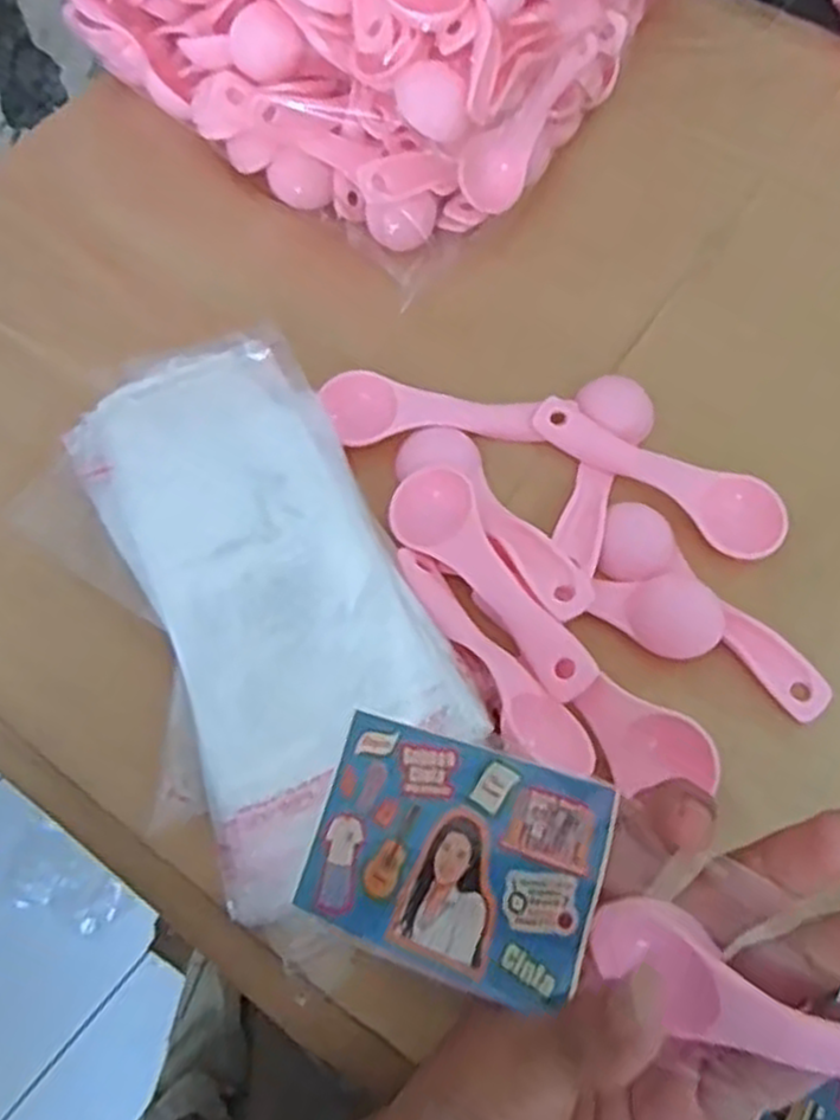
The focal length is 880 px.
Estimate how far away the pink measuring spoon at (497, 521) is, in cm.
35.2
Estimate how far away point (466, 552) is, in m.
0.329
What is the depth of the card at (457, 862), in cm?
25.1
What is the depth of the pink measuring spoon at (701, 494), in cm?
37.2
